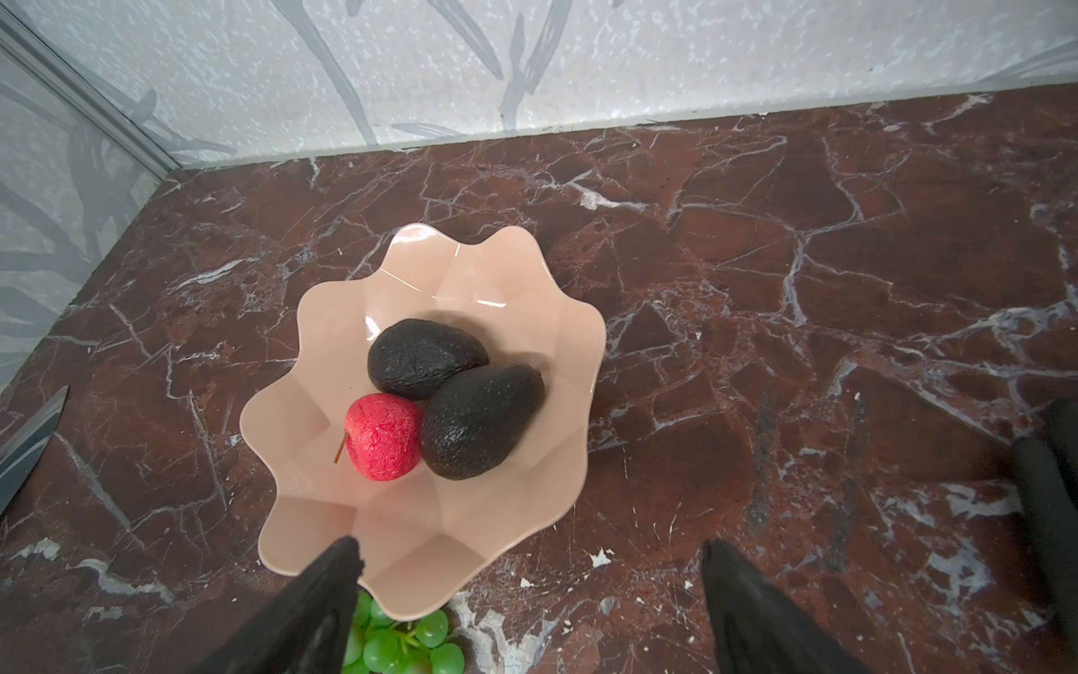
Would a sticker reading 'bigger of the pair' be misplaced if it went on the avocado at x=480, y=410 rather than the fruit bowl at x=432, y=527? yes
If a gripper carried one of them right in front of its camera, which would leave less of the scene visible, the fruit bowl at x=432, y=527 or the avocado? the fruit bowl
